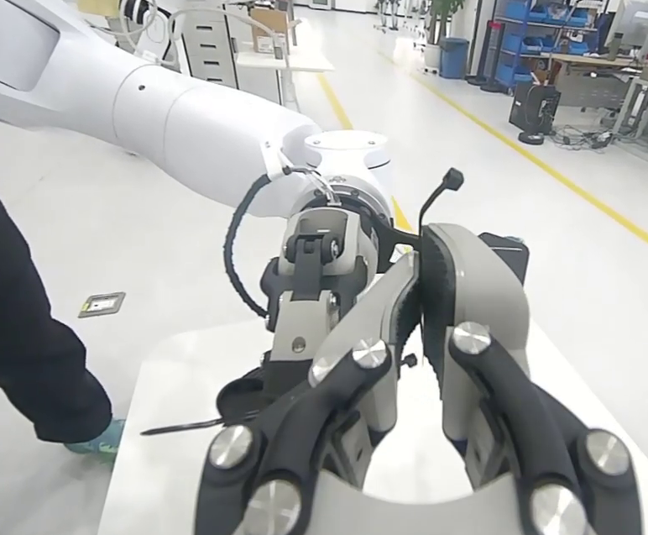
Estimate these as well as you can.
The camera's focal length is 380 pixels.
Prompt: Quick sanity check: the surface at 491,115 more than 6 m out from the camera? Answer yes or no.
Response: no

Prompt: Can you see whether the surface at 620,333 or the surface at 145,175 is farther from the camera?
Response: the surface at 145,175

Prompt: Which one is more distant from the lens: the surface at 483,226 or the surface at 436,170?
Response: the surface at 436,170

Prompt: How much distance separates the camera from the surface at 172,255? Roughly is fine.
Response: 2.0 m

